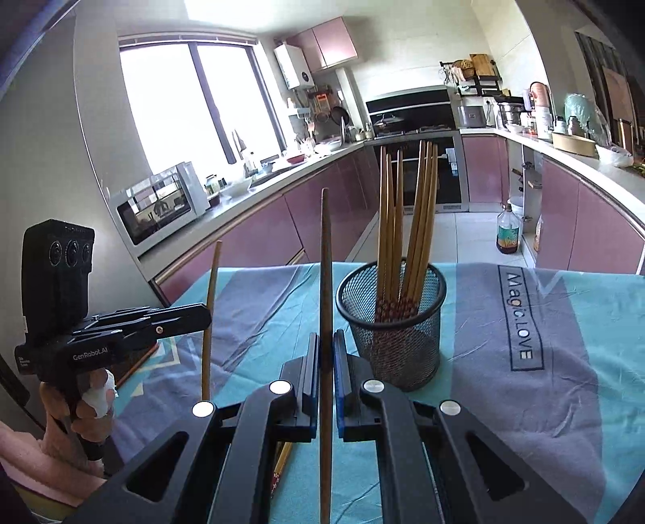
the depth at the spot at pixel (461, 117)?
1.67 m.
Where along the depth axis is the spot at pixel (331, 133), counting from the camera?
2.43 m.
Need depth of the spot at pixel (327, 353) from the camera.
0.11 m.
